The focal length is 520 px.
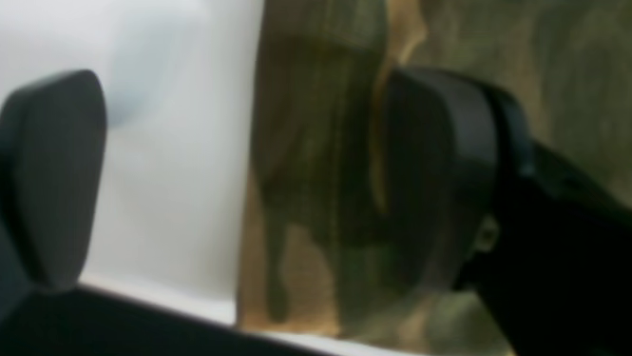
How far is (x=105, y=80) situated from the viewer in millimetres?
115

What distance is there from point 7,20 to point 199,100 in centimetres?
4.8

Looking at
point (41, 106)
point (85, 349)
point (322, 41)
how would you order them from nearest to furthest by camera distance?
1. point (41, 106)
2. point (322, 41)
3. point (85, 349)

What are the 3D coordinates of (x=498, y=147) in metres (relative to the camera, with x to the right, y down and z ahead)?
(0.027, -0.005, 0.082)

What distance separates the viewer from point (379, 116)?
11.9 centimetres

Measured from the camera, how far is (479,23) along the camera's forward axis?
11.8 centimetres

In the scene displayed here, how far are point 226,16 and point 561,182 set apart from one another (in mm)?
76

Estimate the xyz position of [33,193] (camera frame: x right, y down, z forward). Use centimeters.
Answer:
(-4.5, 0.3, 7.8)

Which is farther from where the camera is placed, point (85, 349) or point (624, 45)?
point (85, 349)

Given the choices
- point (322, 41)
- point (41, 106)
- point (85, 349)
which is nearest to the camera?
point (41, 106)

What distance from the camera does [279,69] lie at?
0.386ft

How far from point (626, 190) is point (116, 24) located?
4.80 inches

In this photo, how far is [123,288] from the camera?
13.0cm

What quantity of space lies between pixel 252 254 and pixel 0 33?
3.08 inches

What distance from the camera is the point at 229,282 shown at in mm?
133

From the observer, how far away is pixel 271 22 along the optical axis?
0.379ft

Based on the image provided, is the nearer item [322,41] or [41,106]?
[41,106]

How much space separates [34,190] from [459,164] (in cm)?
6.6

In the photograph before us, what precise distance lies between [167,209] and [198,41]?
4.2 centimetres

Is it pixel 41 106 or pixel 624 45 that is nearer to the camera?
pixel 41 106

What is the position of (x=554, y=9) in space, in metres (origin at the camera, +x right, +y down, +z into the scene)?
(0.053, -0.038, 0.119)

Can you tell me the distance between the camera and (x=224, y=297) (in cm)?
13.4

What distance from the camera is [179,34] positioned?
11.5cm
